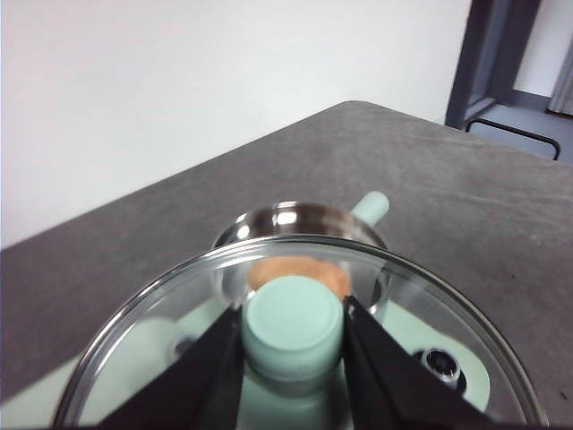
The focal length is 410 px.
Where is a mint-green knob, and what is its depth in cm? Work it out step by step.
Position in the image: (293, 315)
Opposite edges: (292, 276), (292, 381)
Apparent span = 381 - 276 = 105 px
Actual span ≈ 3.0 cm
Depth = focal length * actual span / apparent span = 410 * 3.0 / 105 = 11.7 cm
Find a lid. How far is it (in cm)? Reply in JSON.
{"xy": [434, 322], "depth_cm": 17.8}
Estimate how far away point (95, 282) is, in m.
0.508
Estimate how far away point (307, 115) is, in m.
0.931
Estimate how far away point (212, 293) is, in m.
0.194
